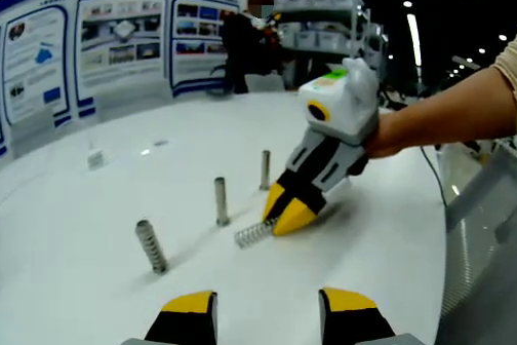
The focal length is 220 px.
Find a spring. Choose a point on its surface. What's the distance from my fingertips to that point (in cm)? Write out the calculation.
Where the fingertips would meet: at (270, 292), depth ≈ 11.6 cm
Spring: at (254, 233), depth ≈ 23.1 cm
Ahead = object depth − fingertip depth = 23.1 − 11.6 = 11.5 cm
Right of the fingertips ≈ -1.3 cm
Down from the fingertips ≈ -1.2 cm
Distance = √(ahead² + right² + down²) = √(11.5² + (-1.3)² + (-1.2)²) = 11.6 cm
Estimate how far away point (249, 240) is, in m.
0.228
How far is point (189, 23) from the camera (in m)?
1.746
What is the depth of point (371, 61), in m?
2.583
